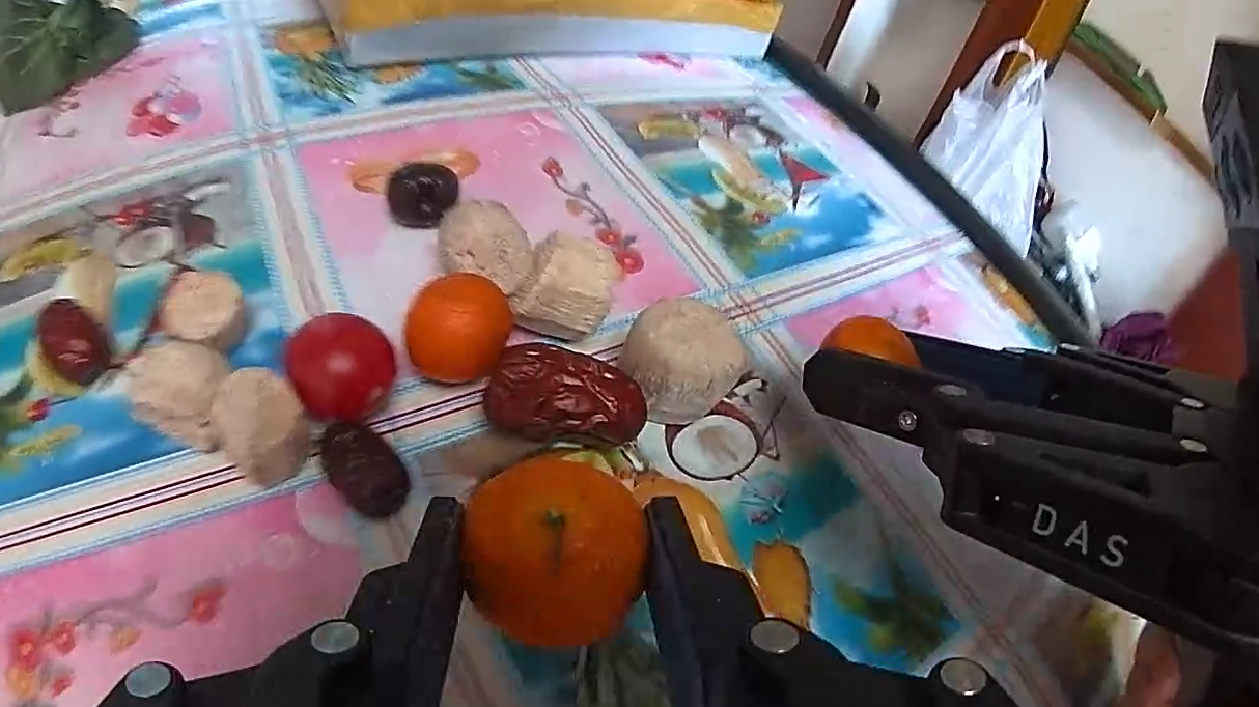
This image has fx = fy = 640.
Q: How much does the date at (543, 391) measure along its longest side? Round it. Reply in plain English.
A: The longest side of the date at (543, 391) is approximately 4 cm.
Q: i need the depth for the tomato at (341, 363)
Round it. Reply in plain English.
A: Measured from the camera, the tomato at (341, 363) is 16 cm away.
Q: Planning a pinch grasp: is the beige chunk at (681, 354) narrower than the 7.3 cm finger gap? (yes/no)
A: Yes
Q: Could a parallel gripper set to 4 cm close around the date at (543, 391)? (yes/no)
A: Yes
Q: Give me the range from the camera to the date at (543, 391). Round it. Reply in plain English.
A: Along the camera's viewing axis, the date at (543, 391) is 17 cm out.
